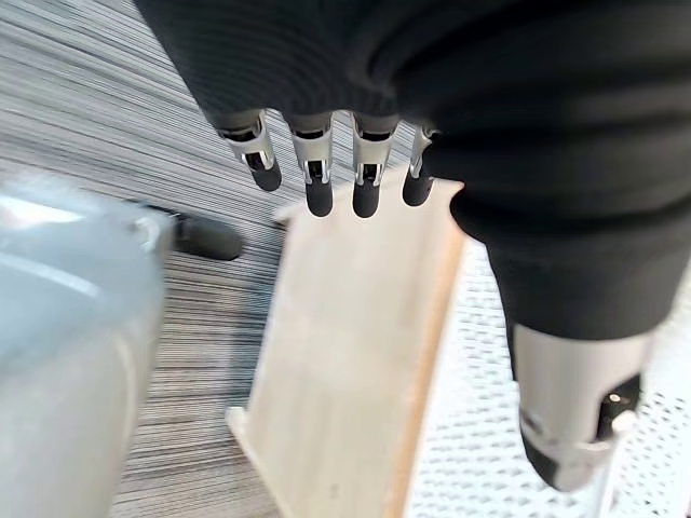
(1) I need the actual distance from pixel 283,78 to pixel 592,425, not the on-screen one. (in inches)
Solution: approximately 3.7 in
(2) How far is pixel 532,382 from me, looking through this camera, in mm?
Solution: approximately 69 mm
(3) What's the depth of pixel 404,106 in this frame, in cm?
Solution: approximately 6.1 cm
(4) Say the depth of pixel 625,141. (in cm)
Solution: approximately 4.2 cm
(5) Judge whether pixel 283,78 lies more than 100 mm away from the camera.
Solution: no
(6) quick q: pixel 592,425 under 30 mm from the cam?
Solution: no
